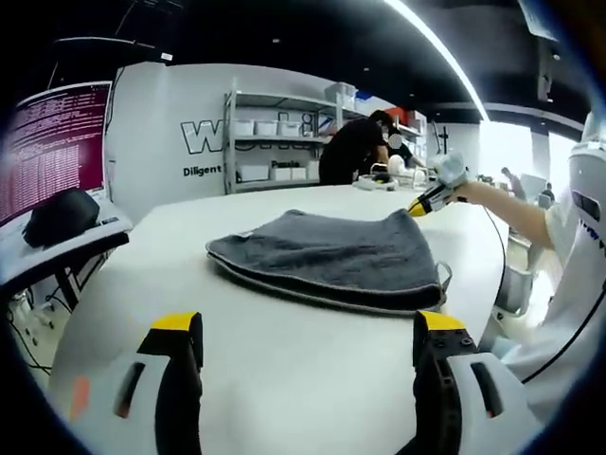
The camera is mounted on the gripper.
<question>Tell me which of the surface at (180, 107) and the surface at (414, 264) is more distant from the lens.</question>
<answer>That would be the surface at (180, 107).</answer>
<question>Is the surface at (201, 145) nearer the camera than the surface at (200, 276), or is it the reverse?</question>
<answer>The surface at (200, 276) is closest.</answer>
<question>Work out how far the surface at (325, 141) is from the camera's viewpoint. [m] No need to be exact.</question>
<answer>About 2.7m from the camera.</answer>
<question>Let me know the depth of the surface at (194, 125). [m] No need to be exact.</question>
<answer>The camera is 2.1m from the surface at (194, 125).</answer>
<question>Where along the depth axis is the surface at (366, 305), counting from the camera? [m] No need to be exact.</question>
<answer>It's roughly 0.2m from the lens.</answer>
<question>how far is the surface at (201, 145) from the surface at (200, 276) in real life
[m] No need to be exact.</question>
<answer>Roughly 2.6m in a straight line.</answer>
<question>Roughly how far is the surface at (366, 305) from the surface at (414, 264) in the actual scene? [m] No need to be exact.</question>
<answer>0.1m or so.</answer>
